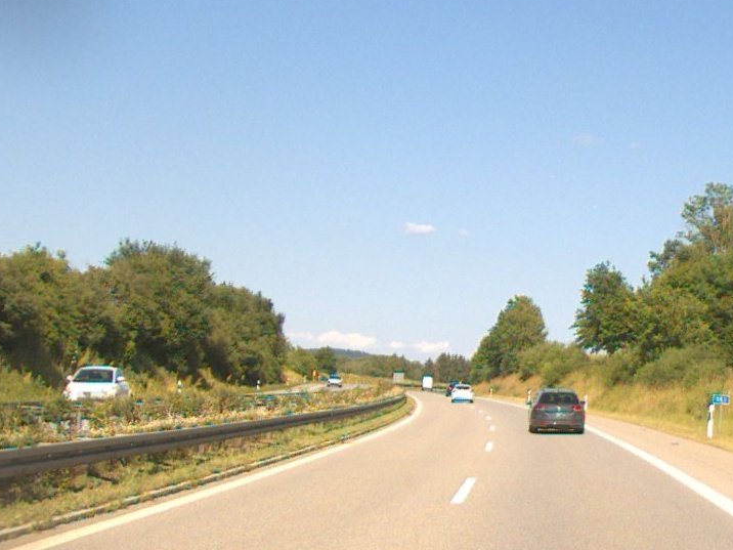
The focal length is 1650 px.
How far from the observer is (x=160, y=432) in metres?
27.6

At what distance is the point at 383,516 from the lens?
20155mm

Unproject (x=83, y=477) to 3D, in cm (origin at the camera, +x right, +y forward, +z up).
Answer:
(-378, 2298, -262)

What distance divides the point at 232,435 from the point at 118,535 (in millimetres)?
13946

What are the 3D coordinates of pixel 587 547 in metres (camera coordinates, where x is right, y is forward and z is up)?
(2.16, 16.16, -2.57)

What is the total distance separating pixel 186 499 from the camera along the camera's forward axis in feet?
78.9

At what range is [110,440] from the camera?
2464 cm

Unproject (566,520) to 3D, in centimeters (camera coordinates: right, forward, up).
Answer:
(234, 1926, -276)

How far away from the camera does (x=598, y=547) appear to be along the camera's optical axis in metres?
16.2

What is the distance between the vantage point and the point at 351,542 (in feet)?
55.4

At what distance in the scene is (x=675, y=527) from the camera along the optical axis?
1828 centimetres

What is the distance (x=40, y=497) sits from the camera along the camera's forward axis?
20196 millimetres

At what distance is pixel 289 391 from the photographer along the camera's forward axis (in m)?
49.8
